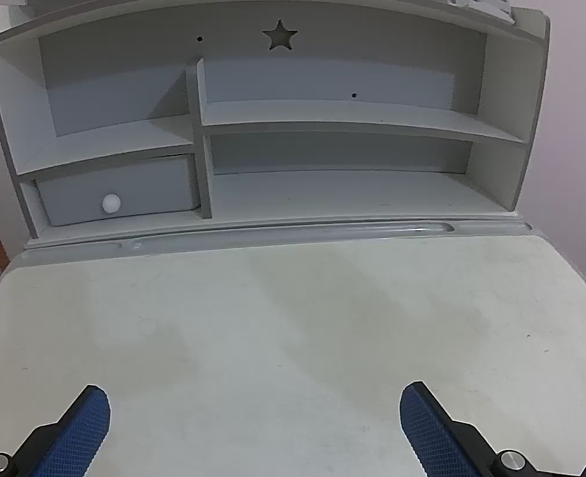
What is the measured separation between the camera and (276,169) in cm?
59.1

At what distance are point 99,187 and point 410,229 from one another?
16.08 inches

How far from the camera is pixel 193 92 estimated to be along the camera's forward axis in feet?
1.198

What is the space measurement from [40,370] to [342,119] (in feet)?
1.393

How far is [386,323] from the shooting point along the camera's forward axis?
0.315m

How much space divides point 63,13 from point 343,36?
1.261 ft

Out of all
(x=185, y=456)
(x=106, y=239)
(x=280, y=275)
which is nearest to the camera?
(x=185, y=456)

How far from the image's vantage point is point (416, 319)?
1.052 feet

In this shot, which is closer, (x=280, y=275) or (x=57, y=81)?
(x=280, y=275)

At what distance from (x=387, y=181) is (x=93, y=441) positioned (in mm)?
564

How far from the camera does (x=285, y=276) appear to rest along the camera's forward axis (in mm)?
366

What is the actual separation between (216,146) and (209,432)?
44.1 cm

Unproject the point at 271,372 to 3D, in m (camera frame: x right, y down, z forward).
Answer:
(-0.016, 0.103, 0.265)

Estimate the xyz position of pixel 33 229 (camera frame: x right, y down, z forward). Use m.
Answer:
(-0.358, -0.024, 0.408)

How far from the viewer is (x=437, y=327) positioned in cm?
31.3

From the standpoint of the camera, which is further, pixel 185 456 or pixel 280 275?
pixel 280 275

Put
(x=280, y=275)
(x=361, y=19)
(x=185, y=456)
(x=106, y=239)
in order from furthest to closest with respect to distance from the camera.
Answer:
1. (x=361, y=19)
2. (x=106, y=239)
3. (x=280, y=275)
4. (x=185, y=456)

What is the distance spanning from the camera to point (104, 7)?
299 mm

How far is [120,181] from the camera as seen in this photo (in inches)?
16.42

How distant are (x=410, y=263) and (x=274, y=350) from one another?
19.6 cm

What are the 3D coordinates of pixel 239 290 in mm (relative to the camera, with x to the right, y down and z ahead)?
(-52, 50, 344)

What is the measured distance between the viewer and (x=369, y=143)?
0.592 meters
